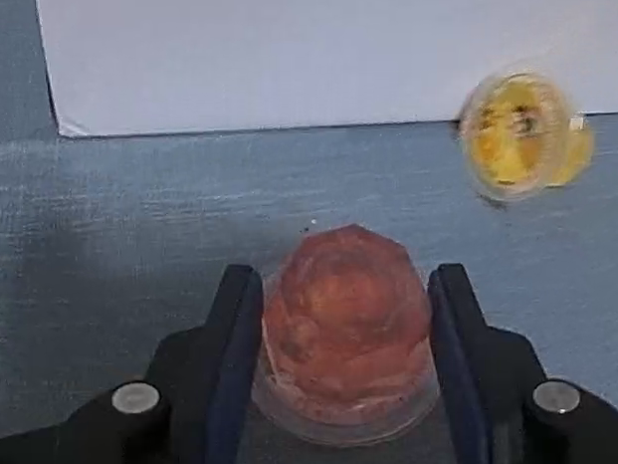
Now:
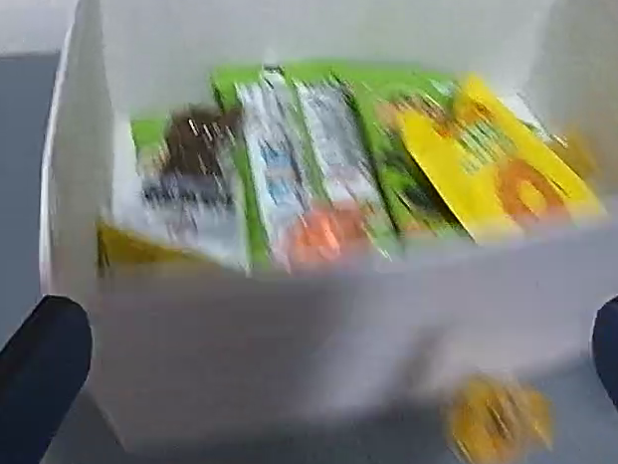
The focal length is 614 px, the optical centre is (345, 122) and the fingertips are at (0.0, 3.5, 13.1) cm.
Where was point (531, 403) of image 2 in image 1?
[574, 126]
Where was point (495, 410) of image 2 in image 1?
[528, 110]
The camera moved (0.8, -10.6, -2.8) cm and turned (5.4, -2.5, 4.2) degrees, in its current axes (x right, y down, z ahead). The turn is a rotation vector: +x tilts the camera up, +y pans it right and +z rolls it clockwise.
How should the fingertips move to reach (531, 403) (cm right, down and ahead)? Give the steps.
In image 1: (574, 126)
Lens distortion: too large to triangulate
Depth by eye: about 22.5 cm
Right of the camera: about 7.6 cm
Down from the camera: about 11.5 cm
From the fingertips = (right, down, depth) - fingertips = (7.6, 11.5, 22.5) - (0.0, 3.5, 13.1) = (7.6, 8.0, 9.4) cm
Would the fingertips close on that exact spot? no
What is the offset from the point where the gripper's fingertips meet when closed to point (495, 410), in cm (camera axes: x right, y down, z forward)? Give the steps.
In image 1: (528, 110)
Lens distortion: too large to triangulate
Depth by eye: about 22.2 cm
Right of the camera: about 6.0 cm
Down from the camera: about 11.5 cm
From the fingertips = (right, down, depth) - fingertips = (6.0, 11.5, 22.2) - (0.0, 3.5, 13.1) = (6.0, 8.0, 9.1) cm
Would the fingertips close on that exact spot? no
